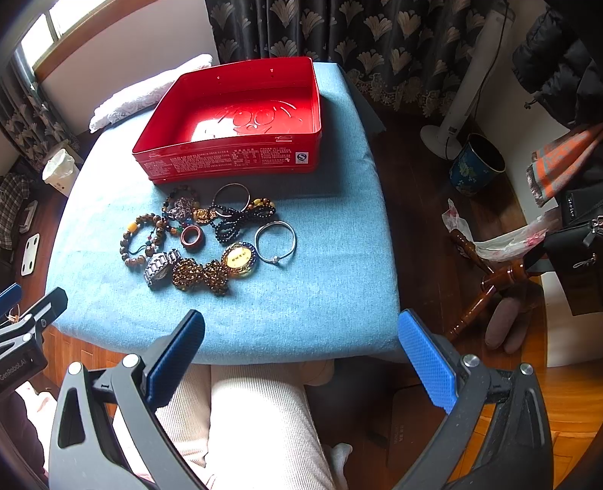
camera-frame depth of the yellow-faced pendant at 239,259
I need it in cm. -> 23.9cm
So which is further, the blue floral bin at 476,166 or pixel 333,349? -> the blue floral bin at 476,166
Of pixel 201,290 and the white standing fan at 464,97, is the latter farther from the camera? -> yep
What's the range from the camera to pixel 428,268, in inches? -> 30.9in
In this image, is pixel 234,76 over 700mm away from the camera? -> nope
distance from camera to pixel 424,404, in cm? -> 58.4cm
